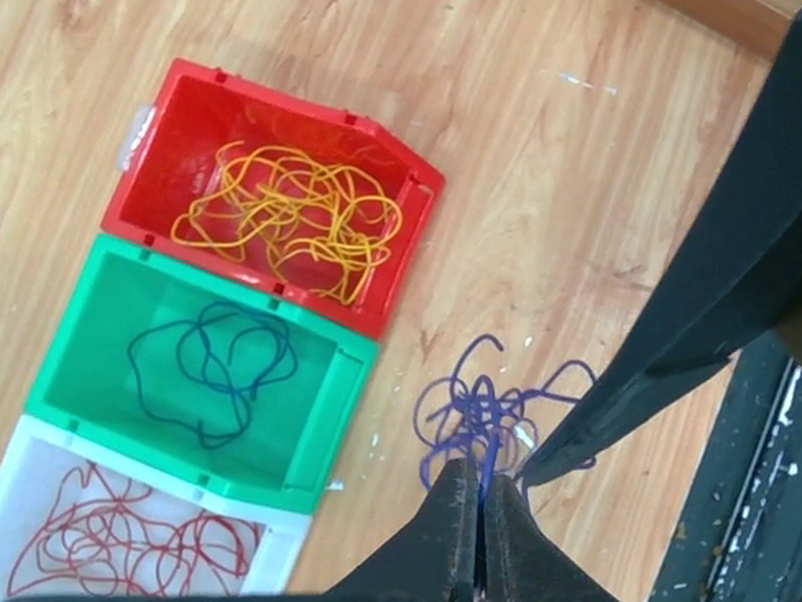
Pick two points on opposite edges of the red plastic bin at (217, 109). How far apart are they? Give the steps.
Actual size: about 18.2 cm
Edges: (141, 136), (416, 246)
Apparent size = sqrt((416 - 141)^2 + (246 - 136)^2) = 296 px
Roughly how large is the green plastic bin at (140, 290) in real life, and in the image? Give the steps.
Actual size: about 18.3 cm
Edges: (63, 318), (342, 436)
Apparent size = sqrt((342 - 63)^2 + (436 - 318)^2) = 303 px
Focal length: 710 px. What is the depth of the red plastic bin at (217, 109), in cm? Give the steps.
Depth = focal length * actual size / apparent size = 710 * 18.2 / 296 = 43.7 cm
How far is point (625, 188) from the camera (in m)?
0.50
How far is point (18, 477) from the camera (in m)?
0.43
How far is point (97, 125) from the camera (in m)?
0.53
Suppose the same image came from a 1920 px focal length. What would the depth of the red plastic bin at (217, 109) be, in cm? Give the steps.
Depth = focal length * actual size / apparent size = 1920 * 18.2 / 296 = 118.1 cm
